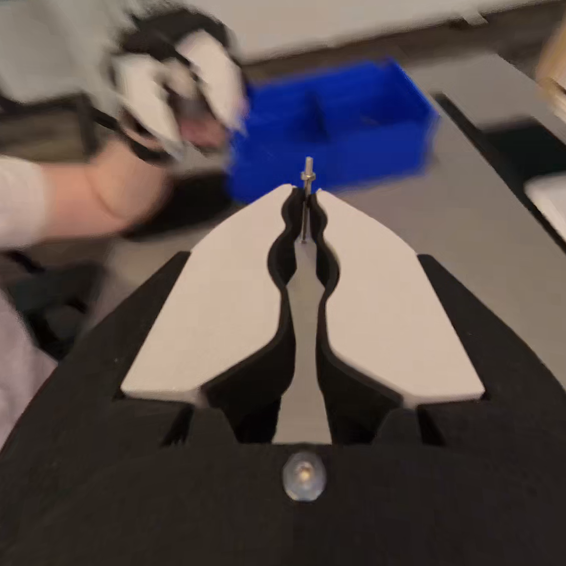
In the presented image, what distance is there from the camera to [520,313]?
37.3cm

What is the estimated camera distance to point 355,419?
0.254 ft

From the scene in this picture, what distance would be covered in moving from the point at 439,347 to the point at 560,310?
1.272 ft

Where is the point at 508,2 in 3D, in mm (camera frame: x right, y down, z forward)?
(1743, -2178, 2395)

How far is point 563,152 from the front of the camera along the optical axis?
0.484 metres

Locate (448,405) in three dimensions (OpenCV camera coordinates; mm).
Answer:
(28, 20, 64)

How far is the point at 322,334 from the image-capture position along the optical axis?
0.247 ft

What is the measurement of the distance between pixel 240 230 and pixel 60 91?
11.046 feet

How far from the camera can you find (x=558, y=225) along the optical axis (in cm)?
41.2

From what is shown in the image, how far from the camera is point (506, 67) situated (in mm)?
640

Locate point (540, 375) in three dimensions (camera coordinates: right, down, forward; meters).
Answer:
(0.047, 0.016, 0.067)

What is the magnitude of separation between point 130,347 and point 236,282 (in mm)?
25

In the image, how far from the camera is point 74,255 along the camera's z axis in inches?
66.74

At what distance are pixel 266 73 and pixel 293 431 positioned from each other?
2.709 m

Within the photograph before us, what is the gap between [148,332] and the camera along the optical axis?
0.251ft

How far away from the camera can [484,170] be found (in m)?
0.496
